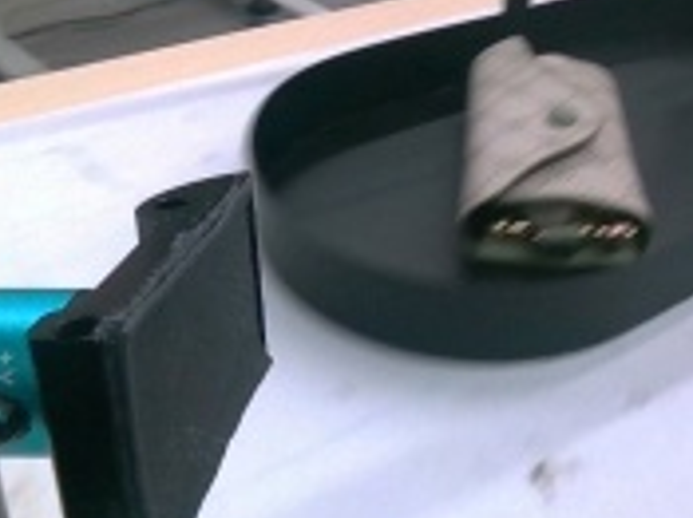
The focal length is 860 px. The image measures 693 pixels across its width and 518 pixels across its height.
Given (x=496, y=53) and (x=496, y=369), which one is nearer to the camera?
(x=496, y=369)

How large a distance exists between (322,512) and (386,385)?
43mm

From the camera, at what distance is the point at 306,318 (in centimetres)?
26.5

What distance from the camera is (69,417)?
77mm

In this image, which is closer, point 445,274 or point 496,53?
point 445,274

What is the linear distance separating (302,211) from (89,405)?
227 millimetres

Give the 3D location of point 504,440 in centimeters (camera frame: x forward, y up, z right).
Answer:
(22.6, -4.8, 4.2)

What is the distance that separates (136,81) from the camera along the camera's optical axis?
395 millimetres

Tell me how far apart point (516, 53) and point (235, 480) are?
203 millimetres

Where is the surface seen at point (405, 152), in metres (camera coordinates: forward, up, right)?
(0.334, 0.042, 0.024)

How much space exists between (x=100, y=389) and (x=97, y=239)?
0.764 feet

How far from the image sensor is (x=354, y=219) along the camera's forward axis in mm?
299

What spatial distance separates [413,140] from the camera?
34.0 cm

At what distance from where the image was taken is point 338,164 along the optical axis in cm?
32.6

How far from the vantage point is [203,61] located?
16.53 inches

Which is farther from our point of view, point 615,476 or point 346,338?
point 346,338

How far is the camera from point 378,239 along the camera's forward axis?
0.956 feet

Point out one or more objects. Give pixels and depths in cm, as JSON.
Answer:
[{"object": "pouch", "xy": [540, 152], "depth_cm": 28.0}]
